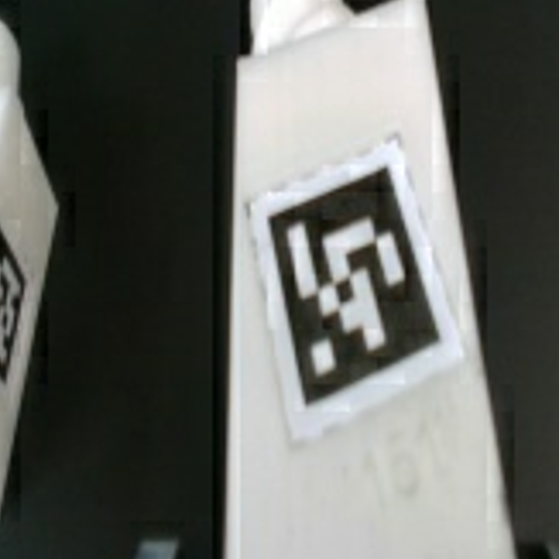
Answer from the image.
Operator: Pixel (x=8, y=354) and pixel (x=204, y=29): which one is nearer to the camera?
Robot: Pixel (x=8, y=354)
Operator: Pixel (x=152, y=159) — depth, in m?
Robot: 0.195 metres
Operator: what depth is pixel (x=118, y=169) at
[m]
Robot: 0.194 metres
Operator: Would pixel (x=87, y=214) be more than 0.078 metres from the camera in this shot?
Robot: Yes
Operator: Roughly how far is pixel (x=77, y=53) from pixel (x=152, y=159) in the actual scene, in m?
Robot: 0.042 metres
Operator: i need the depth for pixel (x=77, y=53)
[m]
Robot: 0.211 metres
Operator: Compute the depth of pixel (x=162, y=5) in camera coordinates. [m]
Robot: 0.217 metres
